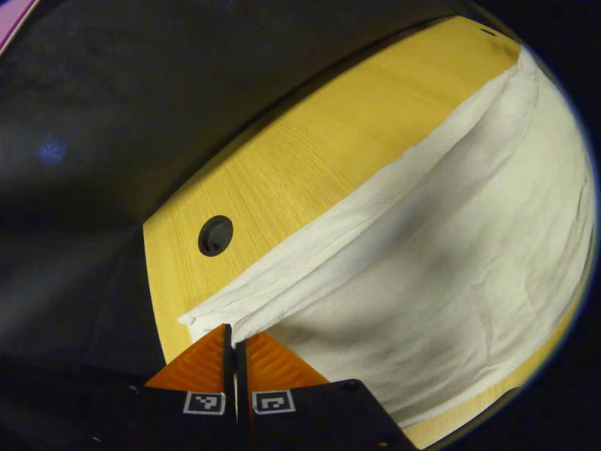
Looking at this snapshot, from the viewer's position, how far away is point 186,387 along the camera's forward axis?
6.4 centimetres

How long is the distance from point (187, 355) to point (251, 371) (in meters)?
0.03

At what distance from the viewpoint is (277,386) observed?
2.90 inches

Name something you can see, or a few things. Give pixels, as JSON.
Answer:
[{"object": "trousers", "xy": [433, 286]}]

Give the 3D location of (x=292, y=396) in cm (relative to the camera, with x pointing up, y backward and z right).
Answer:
(-6.4, -6.2, 0.2)

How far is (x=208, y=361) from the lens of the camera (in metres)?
0.09

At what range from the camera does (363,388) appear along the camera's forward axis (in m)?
0.07

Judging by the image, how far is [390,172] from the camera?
191 millimetres

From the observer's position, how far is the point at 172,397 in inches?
2.01

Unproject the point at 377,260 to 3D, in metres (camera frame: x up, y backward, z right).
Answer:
(-0.030, -0.182, 0.061)

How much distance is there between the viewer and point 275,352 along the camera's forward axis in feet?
0.34

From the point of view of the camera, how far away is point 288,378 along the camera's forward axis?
0.08 metres
